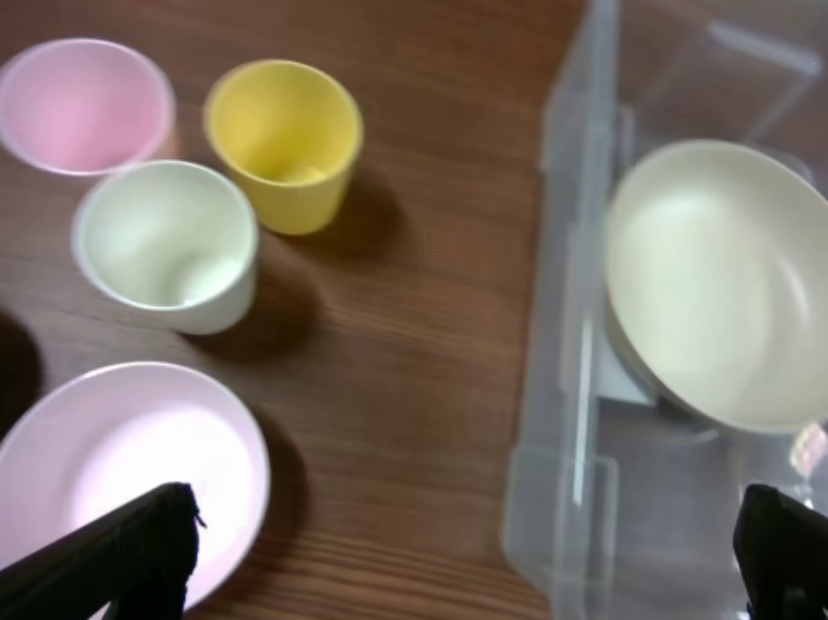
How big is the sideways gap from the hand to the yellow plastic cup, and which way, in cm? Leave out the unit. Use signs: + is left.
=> +11.1
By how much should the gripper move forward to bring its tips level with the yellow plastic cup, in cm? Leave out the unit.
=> 27.9
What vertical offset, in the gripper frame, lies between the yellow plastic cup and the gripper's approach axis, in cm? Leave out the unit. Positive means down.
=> -3.2
